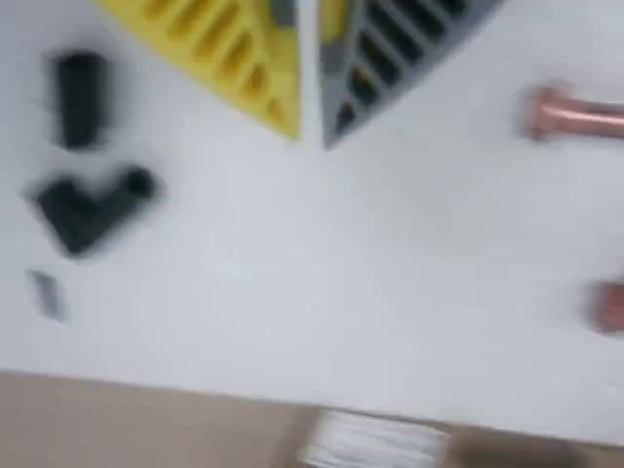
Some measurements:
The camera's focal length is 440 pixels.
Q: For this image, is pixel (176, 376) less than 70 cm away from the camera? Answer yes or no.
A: yes
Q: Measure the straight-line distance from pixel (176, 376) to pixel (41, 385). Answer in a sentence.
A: The real-world distance between pixel (176, 376) and pixel (41, 385) is approximately 7.3 cm.
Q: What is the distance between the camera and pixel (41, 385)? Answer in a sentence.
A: Pixel (41, 385) lies at roughly 25.0 cm from the camera.
